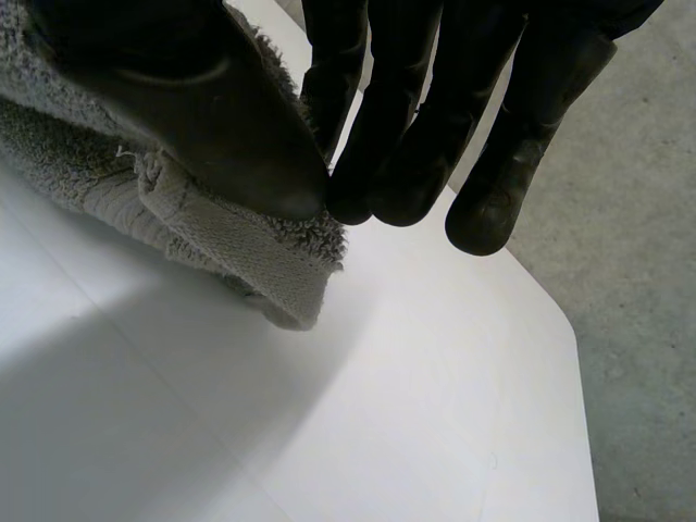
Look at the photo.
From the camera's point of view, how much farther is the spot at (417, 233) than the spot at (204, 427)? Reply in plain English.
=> Along the optical axis, the spot at (417, 233) is offset behind the spot at (204, 427) by 266mm.
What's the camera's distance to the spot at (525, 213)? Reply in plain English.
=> The spot at (525, 213) is at a depth of 620mm.
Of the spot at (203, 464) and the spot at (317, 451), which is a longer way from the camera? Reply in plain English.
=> Comparing the spot at (203, 464) with the spot at (317, 451), the object at greater depth is the spot at (317, 451).
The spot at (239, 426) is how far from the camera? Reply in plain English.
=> The distance between the camera and the spot at (239, 426) comes out to 187mm.
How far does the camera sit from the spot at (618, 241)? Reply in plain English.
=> The z-distance from the camera to the spot at (618, 241) is 583mm.
